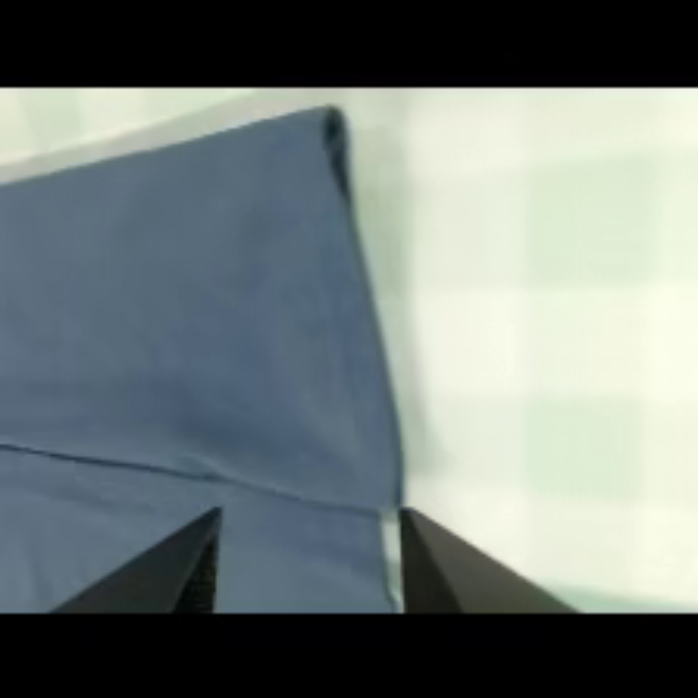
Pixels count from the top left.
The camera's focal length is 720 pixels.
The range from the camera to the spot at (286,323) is 302 millimetres.
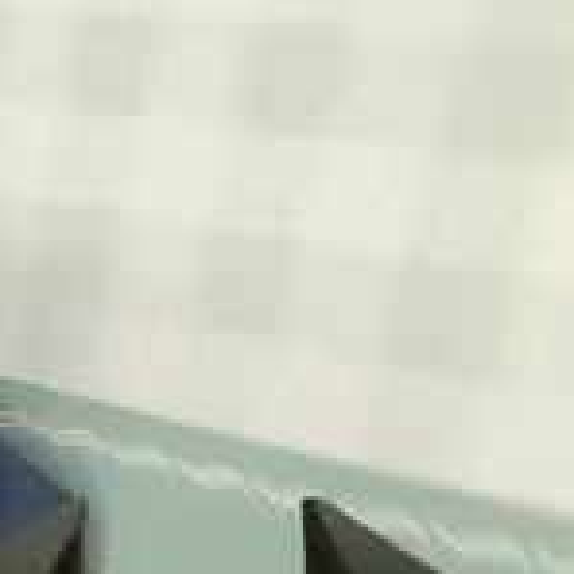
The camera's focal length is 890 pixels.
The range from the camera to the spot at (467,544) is 314 millimetres.
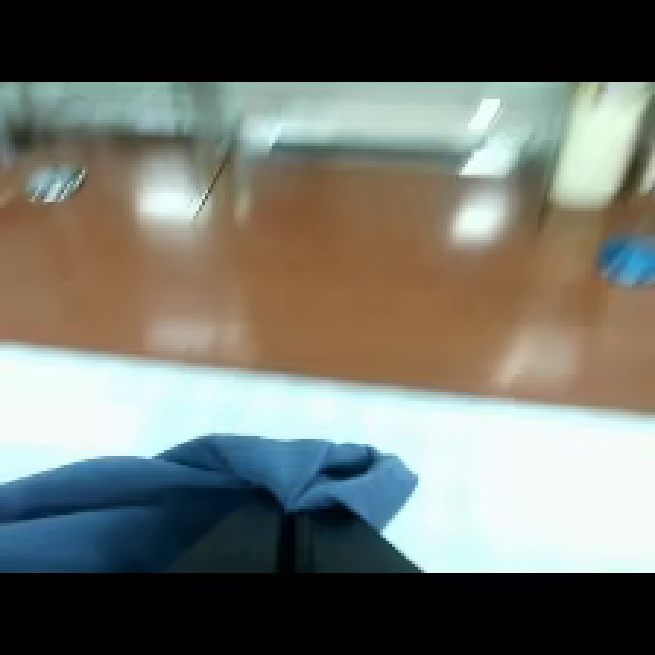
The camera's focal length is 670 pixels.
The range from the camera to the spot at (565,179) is 1234 millimetres.
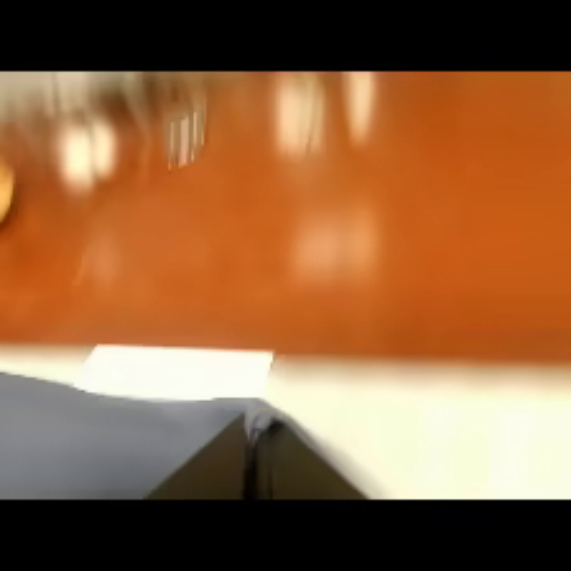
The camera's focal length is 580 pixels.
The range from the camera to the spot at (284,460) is 154 millimetres.
